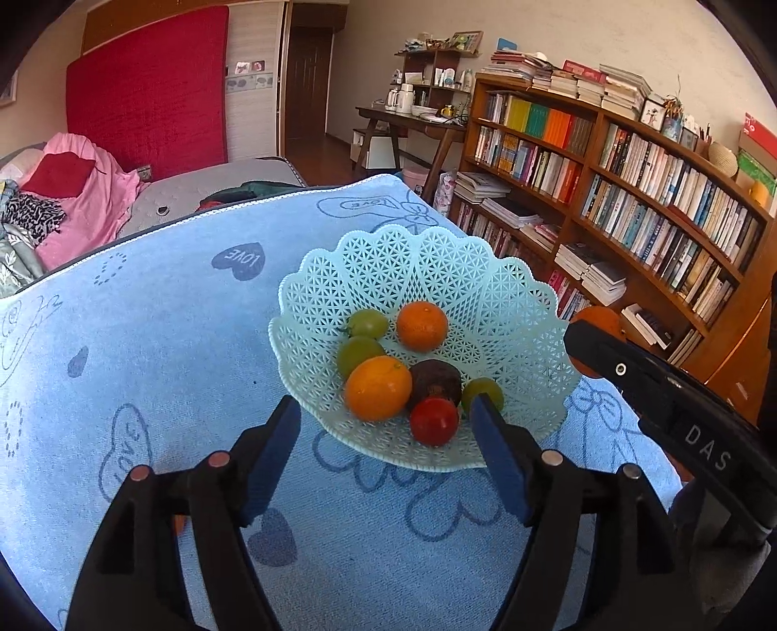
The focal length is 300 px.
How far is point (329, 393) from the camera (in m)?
0.17
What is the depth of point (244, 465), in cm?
7.0
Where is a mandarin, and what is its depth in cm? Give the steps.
Pixel: (422, 324)
Endpoints: (396, 327), (448, 327)
Apparent size = 448 - 396 = 52 px
Real size: about 3.9 cm
Distance from the camera = focal length * real size / apparent size = 300 * 3.9 / 52 = 22.5 cm
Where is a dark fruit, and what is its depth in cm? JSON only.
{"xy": [434, 381], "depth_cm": 18.5}
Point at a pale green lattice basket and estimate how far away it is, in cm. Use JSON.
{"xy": [486, 272], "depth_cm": 26.4}
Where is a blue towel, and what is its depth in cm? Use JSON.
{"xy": [170, 340], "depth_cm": 21.5}
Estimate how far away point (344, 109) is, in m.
3.54
